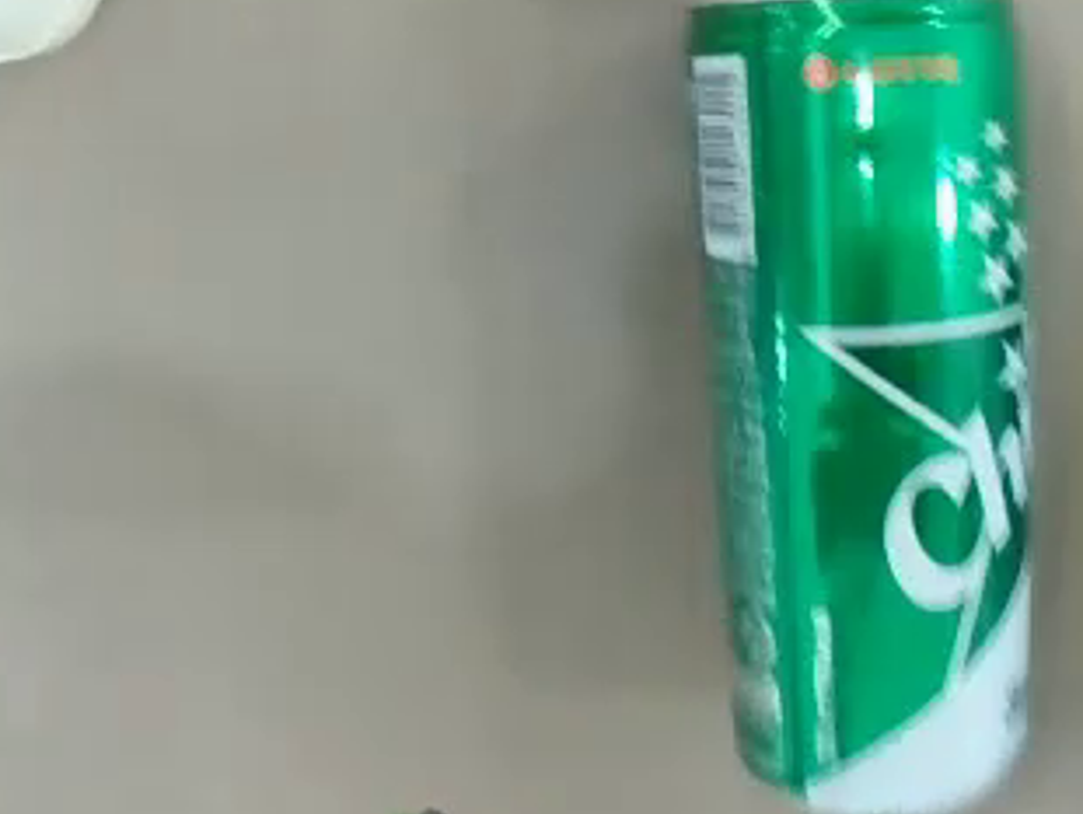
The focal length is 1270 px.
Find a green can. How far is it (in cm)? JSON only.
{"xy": [861, 183], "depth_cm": 17.3}
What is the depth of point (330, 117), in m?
0.213
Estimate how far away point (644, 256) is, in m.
0.223
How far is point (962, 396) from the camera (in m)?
0.182
